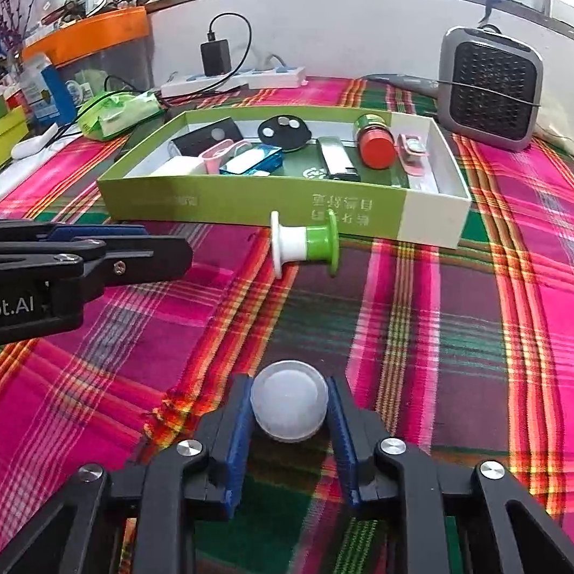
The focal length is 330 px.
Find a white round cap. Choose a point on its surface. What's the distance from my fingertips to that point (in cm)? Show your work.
Where the fingertips would meet: at (289, 392), depth ≈ 12.9 cm
White round cap: at (289, 407), depth ≈ 11.0 cm
Ahead = object depth - fingertip depth = 11.0 - 12.9 = -1.9 cm
Right of the fingertips ≈ 0.0 cm
Down from the fingertips ≈ 0.0 cm
Total distance = sqrt(ahead^2 + right^2 + down^2) = sqrt((-1.9)^2 + 0.0^2 + 0.0^2) = 1.9 cm
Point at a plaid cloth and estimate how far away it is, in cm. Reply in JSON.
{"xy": [559, 344], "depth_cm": 12.8}
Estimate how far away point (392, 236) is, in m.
0.180
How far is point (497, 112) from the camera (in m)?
0.251
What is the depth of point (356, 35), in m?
0.438
